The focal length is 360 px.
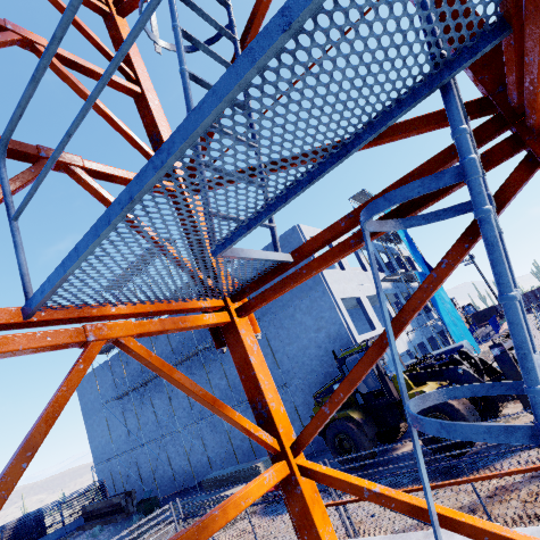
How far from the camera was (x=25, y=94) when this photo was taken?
1.83 metres

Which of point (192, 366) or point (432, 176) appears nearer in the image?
point (432, 176)

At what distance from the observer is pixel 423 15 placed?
1125 millimetres

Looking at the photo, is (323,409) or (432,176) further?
(323,409)

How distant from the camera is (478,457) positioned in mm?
4767

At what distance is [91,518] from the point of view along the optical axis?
26108 mm

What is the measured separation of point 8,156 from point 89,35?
6.88 feet

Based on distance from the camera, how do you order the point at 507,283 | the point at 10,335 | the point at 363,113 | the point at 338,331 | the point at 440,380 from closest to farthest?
the point at 507,283 < the point at 363,113 < the point at 10,335 < the point at 440,380 < the point at 338,331

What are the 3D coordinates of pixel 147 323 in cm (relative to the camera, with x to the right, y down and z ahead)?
(-80, 35, 231)

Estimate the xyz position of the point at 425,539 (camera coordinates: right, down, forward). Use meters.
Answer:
(1.43, 2.50, 3.43)

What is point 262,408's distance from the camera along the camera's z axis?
2768 millimetres

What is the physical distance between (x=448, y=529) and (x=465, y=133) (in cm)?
211

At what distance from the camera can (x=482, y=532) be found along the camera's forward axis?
2007 mm

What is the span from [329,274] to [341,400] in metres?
18.3

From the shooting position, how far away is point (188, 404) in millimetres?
25420

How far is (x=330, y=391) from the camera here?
635 inches

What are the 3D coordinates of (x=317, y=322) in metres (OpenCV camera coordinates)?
(2.53, 2.87, 19.96)

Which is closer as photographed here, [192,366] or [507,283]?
[507,283]

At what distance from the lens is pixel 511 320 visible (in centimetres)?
129

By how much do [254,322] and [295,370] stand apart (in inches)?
721

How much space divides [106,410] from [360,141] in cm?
3556

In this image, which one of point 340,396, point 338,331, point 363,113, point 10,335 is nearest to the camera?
point 363,113

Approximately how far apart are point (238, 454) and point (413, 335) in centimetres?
1457
